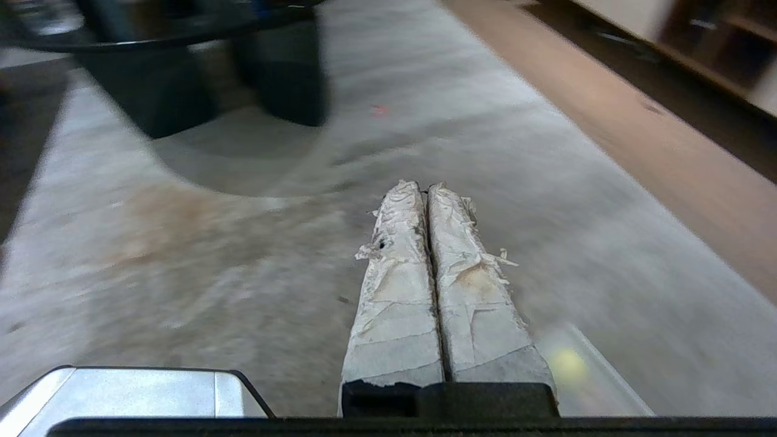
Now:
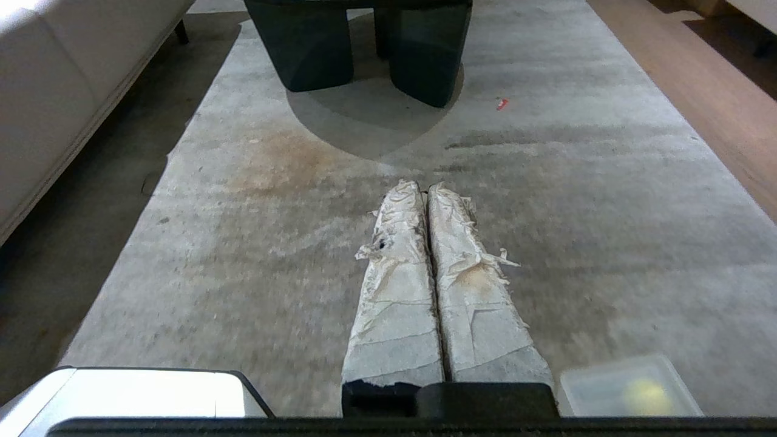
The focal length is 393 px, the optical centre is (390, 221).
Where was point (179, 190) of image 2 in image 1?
[30, 284]
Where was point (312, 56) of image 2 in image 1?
[165, 97]
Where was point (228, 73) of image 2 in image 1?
[69, 131]
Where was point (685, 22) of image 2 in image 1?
[520, 6]
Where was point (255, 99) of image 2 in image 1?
[109, 156]
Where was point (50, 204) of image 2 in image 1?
out of view
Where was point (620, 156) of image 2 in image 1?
[495, 140]
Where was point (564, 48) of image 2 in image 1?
[423, 46]
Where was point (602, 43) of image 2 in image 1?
[456, 35]
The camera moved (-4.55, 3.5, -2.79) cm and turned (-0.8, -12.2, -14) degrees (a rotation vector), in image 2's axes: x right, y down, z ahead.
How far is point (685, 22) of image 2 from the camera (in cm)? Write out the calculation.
Match in image 1: (520, 6)
Lens distortion: small
With the camera's turn undone = (520, 6) rotated by (0.8, 12.2, 14) degrees = (680, 27)
Shift in x = 680 - 685 = -5 px, too small to triangulate
Estimated depth ≈ 155.7 cm
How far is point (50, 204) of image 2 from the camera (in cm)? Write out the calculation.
Match in image 1: out of view, so can't triangulate
Estimated depth ≈ 103.9 cm
